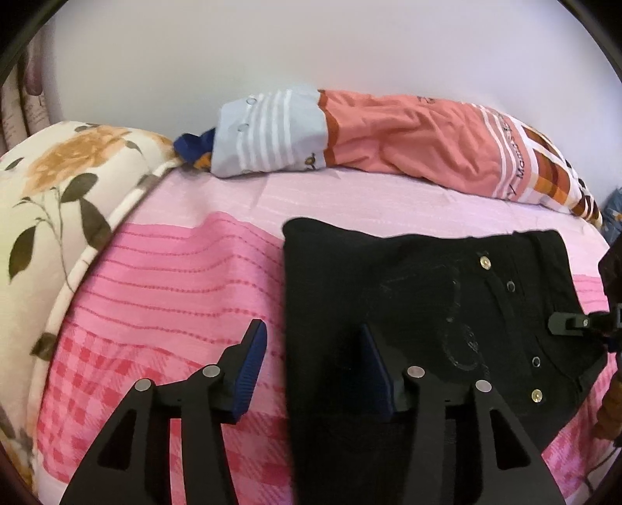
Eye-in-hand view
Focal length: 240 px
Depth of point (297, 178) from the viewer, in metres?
Its depth is about 0.291 m.

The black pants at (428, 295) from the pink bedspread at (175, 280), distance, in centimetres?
Roughly 19.5 cm.

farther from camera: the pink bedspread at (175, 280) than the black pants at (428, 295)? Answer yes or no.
yes

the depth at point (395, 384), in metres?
Estimated at 0.070 m.

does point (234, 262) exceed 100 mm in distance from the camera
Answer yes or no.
yes

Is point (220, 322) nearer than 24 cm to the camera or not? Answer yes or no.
yes

